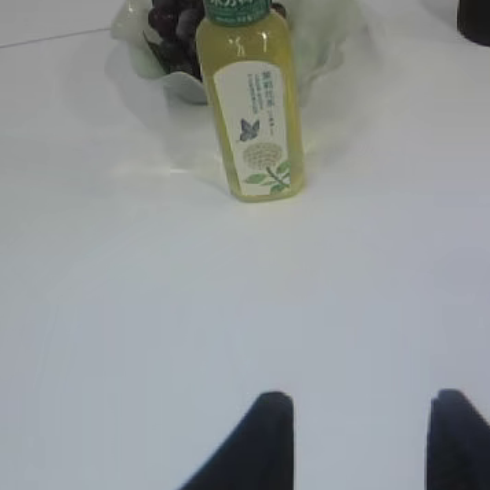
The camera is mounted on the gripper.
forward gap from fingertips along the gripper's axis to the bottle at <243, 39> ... 344 mm.
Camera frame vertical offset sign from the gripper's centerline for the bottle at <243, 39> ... Up.
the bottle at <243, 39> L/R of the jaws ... Left.
